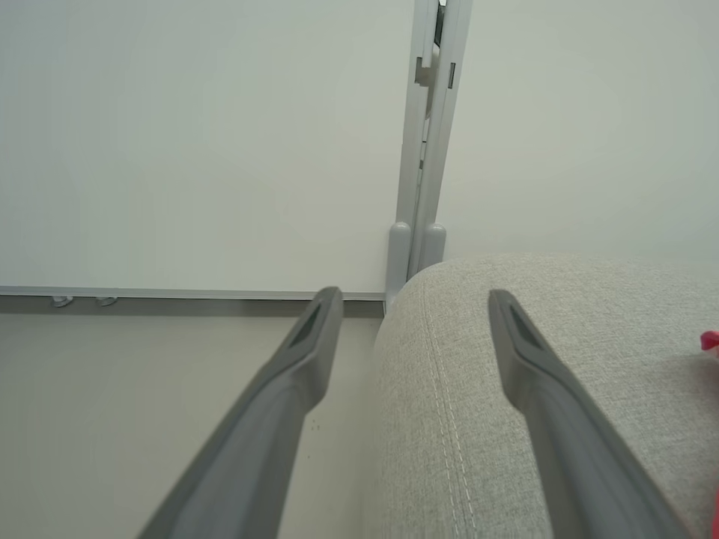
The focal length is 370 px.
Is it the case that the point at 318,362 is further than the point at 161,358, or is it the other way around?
the point at 161,358

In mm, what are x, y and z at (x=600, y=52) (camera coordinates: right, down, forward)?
(369, -335, 517)

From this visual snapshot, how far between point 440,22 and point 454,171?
221 millimetres

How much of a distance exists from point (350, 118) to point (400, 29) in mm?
144

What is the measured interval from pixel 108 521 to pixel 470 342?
513 millimetres

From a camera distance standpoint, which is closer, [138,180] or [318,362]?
[318,362]

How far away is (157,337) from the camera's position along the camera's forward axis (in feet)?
2.432

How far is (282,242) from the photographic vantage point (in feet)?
2.267

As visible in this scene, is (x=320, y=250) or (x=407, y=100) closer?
(x=407, y=100)

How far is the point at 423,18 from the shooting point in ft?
1.675

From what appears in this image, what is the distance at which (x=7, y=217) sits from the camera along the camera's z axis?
0.660 metres

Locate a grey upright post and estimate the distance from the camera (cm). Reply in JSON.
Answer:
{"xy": [427, 150], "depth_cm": 60.5}

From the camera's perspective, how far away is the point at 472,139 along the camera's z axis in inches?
23.32

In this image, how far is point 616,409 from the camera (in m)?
0.186

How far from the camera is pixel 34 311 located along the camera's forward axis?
797 mm

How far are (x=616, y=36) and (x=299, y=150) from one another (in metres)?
0.521

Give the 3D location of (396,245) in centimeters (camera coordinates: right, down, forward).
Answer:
(6.9, -4.3, 68.3)

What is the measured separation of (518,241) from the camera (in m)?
0.687
